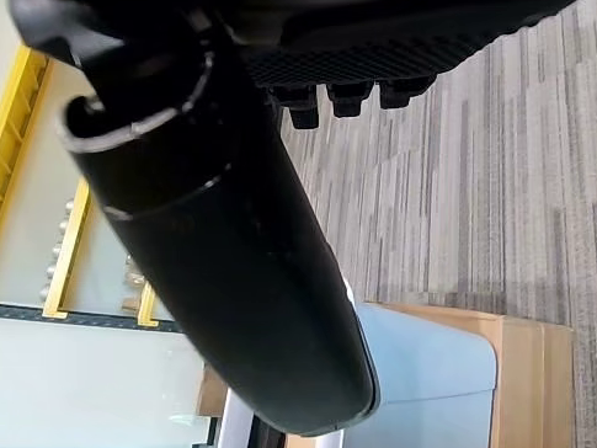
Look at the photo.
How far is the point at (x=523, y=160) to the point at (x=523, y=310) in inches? The Euclidean distance from the point at (x=523, y=160) to the point at (x=523, y=310) measures 12.5 in.
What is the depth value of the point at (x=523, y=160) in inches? In camera coordinates, the point at (x=523, y=160) has a depth of 30.8 in.
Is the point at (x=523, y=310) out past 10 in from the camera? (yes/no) Yes.
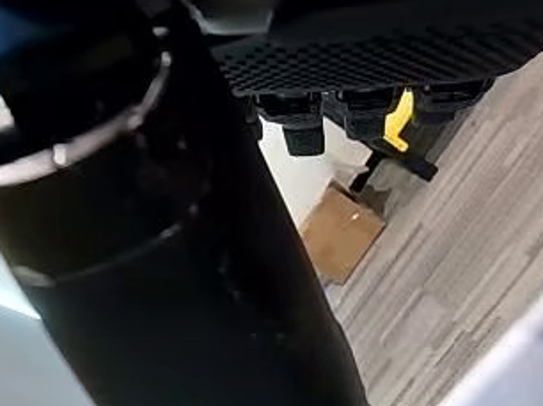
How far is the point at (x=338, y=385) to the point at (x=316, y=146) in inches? The Euclidean distance from the point at (x=338, y=385) to the point at (x=316, y=146) measures 3.2 in.
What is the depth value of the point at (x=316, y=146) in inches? In camera coordinates, the point at (x=316, y=146) has a depth of 5.2 in.
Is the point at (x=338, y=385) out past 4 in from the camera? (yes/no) No.
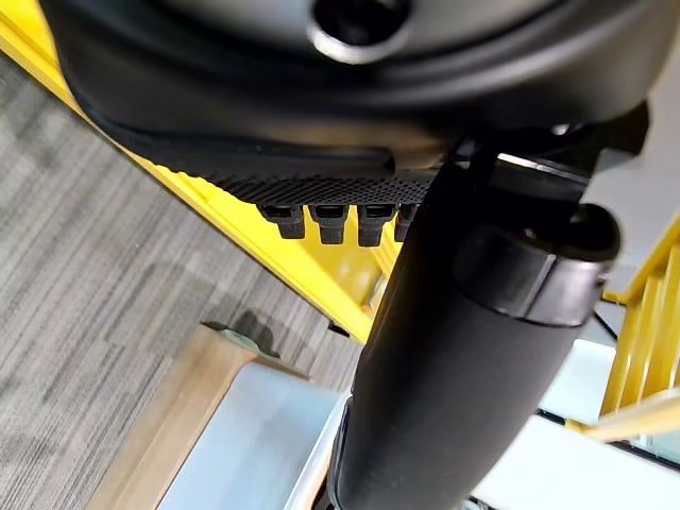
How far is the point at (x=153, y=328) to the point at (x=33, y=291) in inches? The Euclidean distance from the point at (x=153, y=328) to the point at (x=33, y=291) measures 9.4 in.
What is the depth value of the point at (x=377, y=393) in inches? In camera coordinates, the point at (x=377, y=393) has a depth of 2.5 in.
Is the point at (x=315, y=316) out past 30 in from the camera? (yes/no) Yes.
